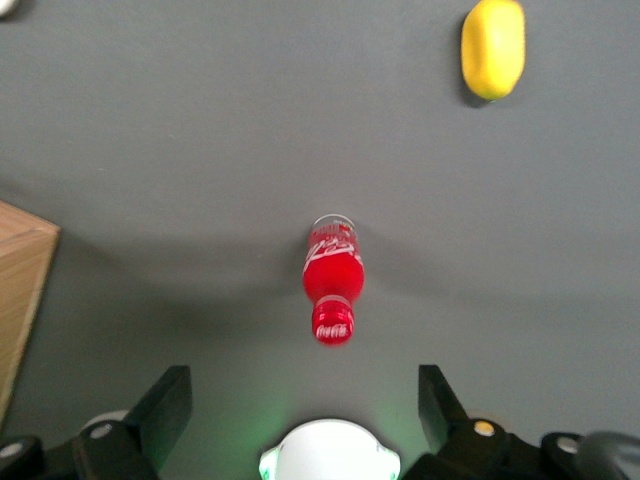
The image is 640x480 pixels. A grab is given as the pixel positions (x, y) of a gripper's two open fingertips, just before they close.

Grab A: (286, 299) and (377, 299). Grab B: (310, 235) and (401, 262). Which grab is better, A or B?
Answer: A

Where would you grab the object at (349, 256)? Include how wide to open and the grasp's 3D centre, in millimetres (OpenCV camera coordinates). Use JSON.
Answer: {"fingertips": [[296, 297], [366, 292]], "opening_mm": 50, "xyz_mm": [5, 39, 273]}

